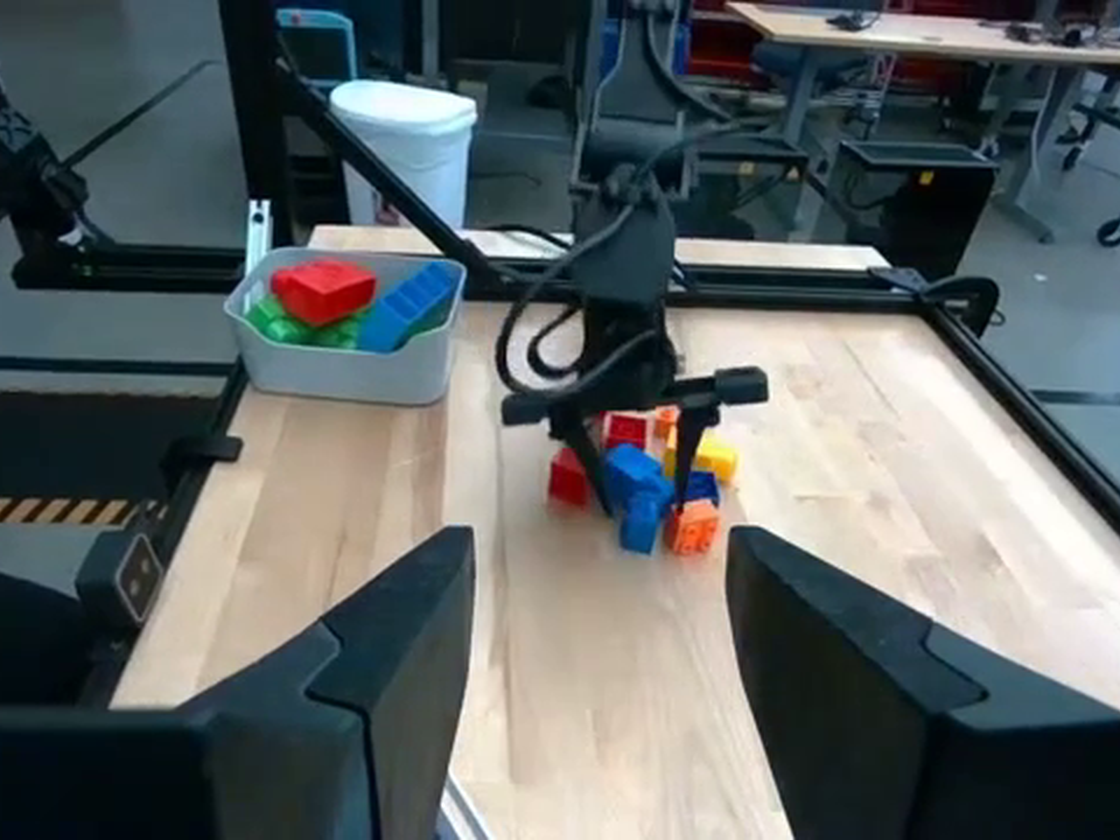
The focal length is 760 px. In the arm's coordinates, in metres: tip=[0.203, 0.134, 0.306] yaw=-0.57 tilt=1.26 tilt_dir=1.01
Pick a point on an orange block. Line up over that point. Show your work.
Orange block: at (694, 521)
Where the gripper would land: below the image
Gap right in the image ≈ 0.100 m
Gap up in the image ≈ 0.305 m
Image right, in the arm's axes = (cos(yaw), sin(yaw)) = (cos(-0.57), sin(-0.57)) = (0.842, -0.540)
Image up, in the arm's axes = (-sin(yaw), cos(yaw)) = (0.540, 0.842)
Move = gap right × image right + gap up × image up = 0.100 × (0.842, -0.540) + 0.305 × (0.540, 0.842) = (0.249, 0.203) m
New position = tip + move = (0.203, 0.134) + (0.249, 0.203) = (0.452, 0.337) m
Distance to move = √(0.249² + 0.203²) = 0.321 m
Lined up already (within 0.02 m)? 0.321 ≥ 0.02, so no
